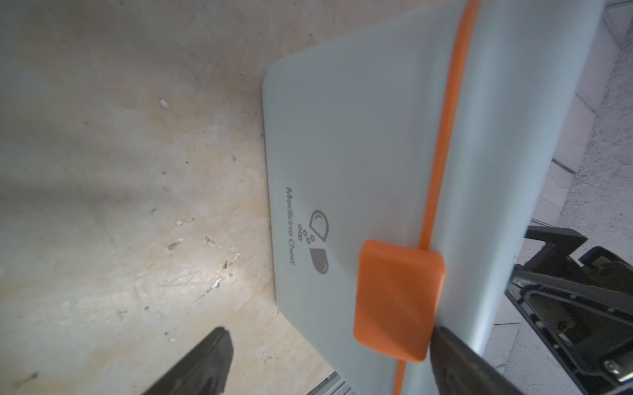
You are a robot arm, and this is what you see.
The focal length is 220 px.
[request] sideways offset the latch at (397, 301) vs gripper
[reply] About 1 inch to the right.
